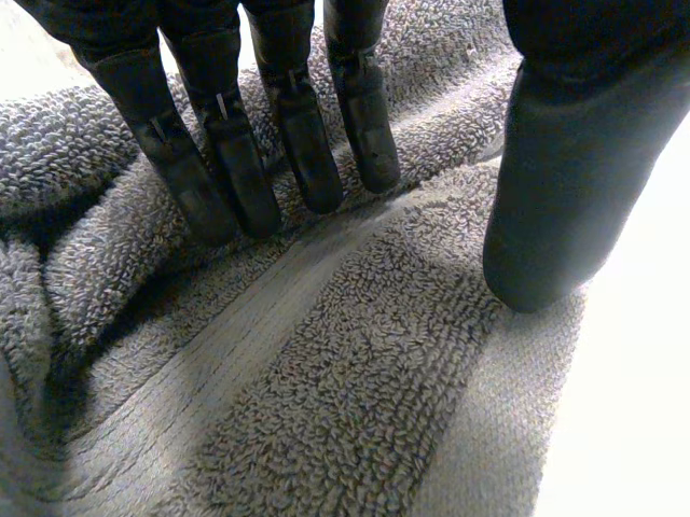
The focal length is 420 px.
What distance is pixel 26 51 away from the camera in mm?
524

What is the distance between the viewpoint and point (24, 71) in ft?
1.725
